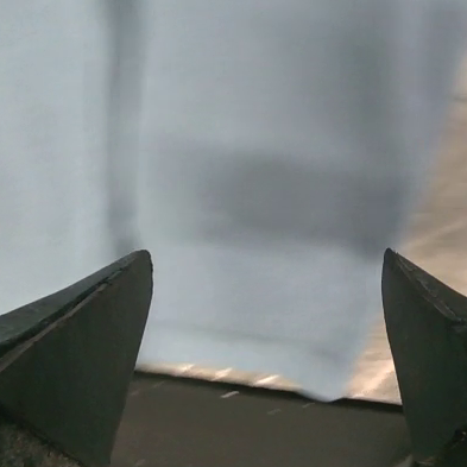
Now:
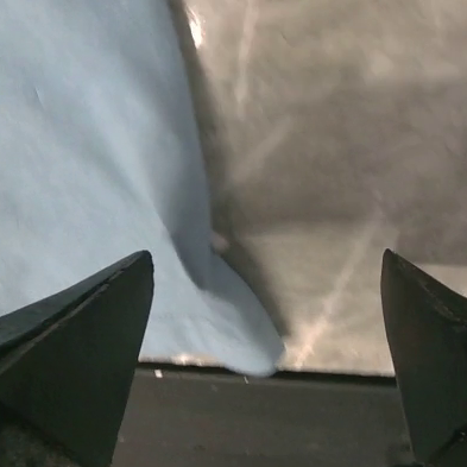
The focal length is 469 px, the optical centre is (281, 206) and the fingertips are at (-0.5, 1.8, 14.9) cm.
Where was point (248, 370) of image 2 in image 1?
[321, 396]
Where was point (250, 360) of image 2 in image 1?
[327, 387]
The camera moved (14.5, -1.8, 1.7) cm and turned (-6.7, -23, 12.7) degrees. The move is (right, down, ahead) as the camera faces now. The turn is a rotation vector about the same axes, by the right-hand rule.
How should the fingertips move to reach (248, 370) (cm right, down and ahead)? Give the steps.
Same point in image 1: (321, 396)
Lens distortion: small
Corrected for the turn = (321, 396) rotated by (6.7, 23, -12.7) degrees = (563, 320)
Shift in x = 563 − 248 = 315 px
Pixels from centre = 563 − 281 = 282 px
Depth = (focal length × move right − pixels from centre × move ahead) ÷ shift = (469 × 14.5 − 282 × 1.7) ÷ 315 = (6800.5 − 479.4) ÷ 315 = 6321.1 ÷ 315 = 20.1 cm
Right of the camera = (x − centre x) × depth ÷ focal length = (248 − 281) × 20.1 ÷ 469 = -1.4 cm
Down from the camera = (y − centre y) × depth ÷ focal length = (370 − 206) × 20.1 ÷ 469 = 7.0 cm
Offset = (right, down, depth) − fingertips = (-1.4, 7.0, 20.1) − (-0.5, 1.8, 14.9) = (-0.9, 5.2, 5.2) cm
Would closing now pinch that exact spot? no
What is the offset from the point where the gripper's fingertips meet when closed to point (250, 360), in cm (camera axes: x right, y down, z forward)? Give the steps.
Same point in image 1: (327, 387)
Lens distortion: small
Corrected for the turn = (327, 387) rotated by (6.7, 23, -12.7) degrees = (569, 310)
Shift in x = 569 − 250 = 319 px
Pixels from centre = 569 − 281 = 288 px
Depth = (focal length × move right − pixels from centre × move ahead) ÷ shift = (469 × 14.5 − 288 × 1.7) ÷ 319 = (6800.5 − 489.6) ÷ 319 = 6310.9 ÷ 319 = 19.8 cm
Right of the camera = (x − centre x) × depth ÷ focal length = (250 − 281) × 19.8 ÷ 469 = -1.3 cm
Down from the camera = (y − centre y) × depth ÷ focal length = (360 − 206) × 19.8 ÷ 469 = 6.5 cm
Offset = (right, down, depth) − fingertips = (-1.3, 6.5, 19.8) − (-0.5, 1.8, 14.9) = (-0.8, 4.7, 4.9) cm
Would closing now pinch that exact spot? no
